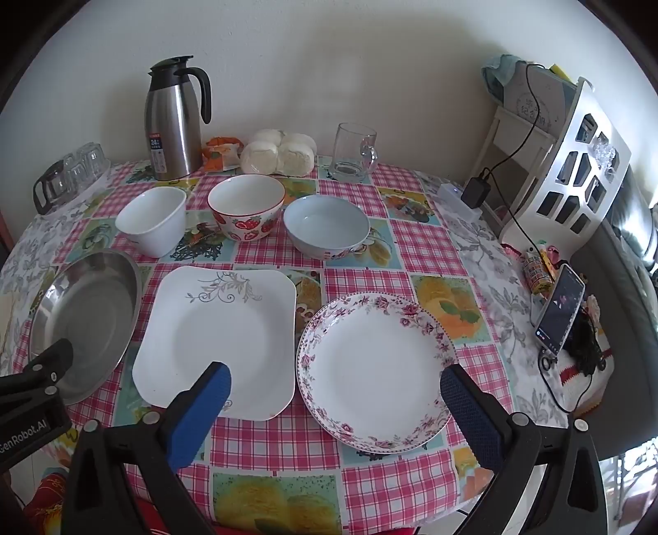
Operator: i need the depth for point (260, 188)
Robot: Roughly 36.2 cm.
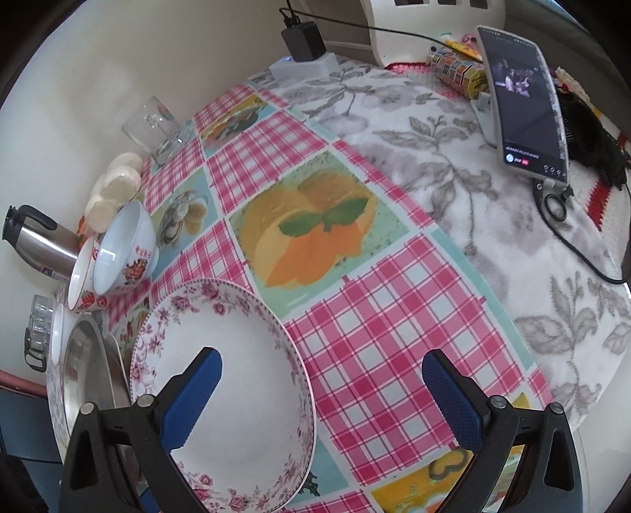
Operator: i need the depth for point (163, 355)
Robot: Roughly 17.7 cm.
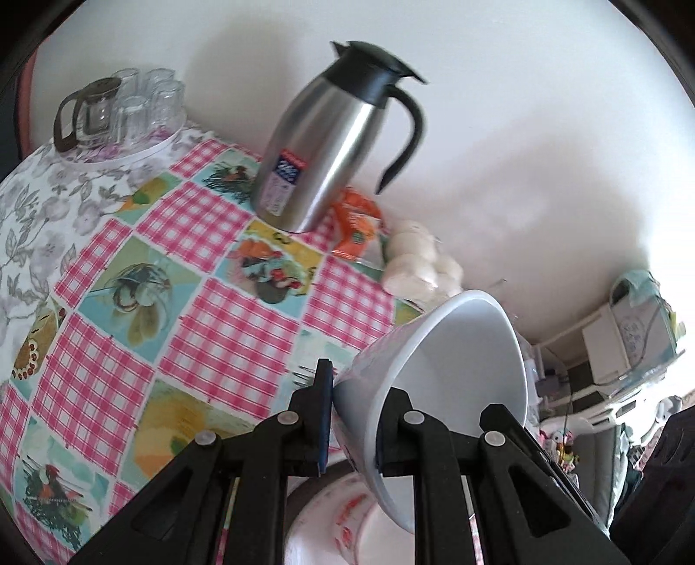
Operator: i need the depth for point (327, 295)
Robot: Roughly 35.5 cm.
